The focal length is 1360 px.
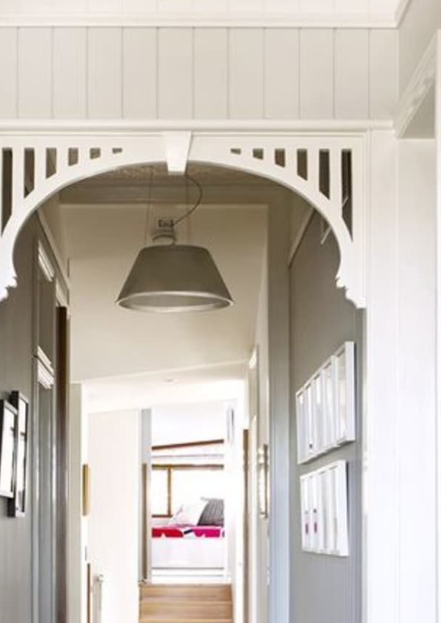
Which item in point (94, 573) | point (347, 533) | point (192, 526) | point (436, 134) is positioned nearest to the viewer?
point (436, 134)

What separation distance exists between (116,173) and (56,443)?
1.49m

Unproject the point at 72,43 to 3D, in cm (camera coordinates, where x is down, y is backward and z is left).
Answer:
(-77, -398, 43)

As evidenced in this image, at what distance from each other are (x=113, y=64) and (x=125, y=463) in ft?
28.1

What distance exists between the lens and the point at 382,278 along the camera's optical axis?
3963 millimetres

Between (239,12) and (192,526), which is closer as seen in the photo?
(239,12)

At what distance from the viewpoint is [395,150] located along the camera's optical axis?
400cm

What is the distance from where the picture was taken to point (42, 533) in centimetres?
640

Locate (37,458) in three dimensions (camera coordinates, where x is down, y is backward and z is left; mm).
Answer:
(678, -6221, 845)

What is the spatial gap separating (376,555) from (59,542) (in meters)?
3.66

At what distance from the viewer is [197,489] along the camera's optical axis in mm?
20744

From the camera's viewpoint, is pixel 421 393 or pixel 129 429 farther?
pixel 129 429

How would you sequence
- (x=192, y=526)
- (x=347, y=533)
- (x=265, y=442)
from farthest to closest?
(x=192, y=526), (x=265, y=442), (x=347, y=533)

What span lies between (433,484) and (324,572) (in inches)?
63.4

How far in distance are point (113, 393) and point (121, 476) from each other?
211cm

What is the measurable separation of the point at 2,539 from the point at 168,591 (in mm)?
9091

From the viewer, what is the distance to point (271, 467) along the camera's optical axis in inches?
289

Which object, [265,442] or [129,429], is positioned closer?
[265,442]

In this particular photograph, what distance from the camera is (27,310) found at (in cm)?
570

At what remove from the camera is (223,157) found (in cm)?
401

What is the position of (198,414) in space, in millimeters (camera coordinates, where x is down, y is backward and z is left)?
(1456, -19219, 314)

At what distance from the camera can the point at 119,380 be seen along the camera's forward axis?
930 cm

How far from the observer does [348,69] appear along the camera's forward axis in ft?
13.2
